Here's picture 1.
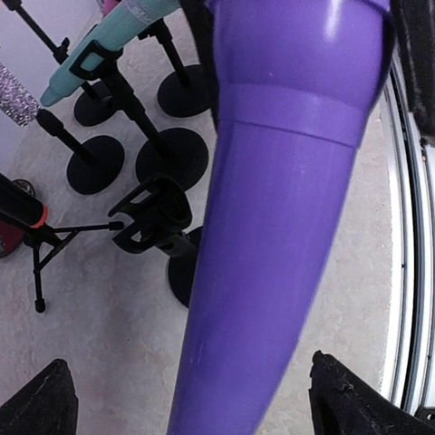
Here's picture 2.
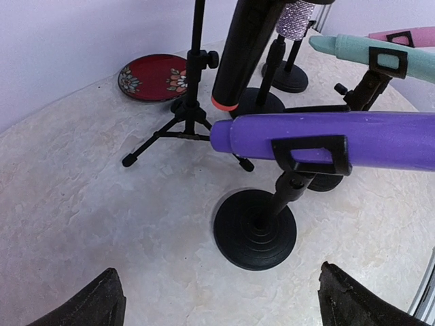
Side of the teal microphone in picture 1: left.
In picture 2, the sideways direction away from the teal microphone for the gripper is left.
